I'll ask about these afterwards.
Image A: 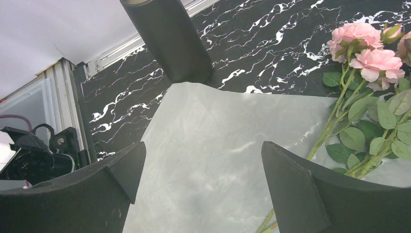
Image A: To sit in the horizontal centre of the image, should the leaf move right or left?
left
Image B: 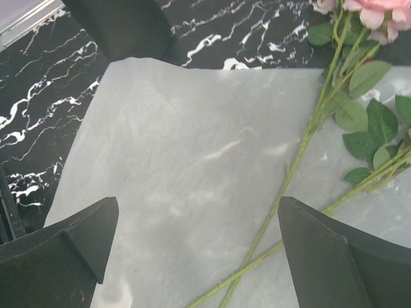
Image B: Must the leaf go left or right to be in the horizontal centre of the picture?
left
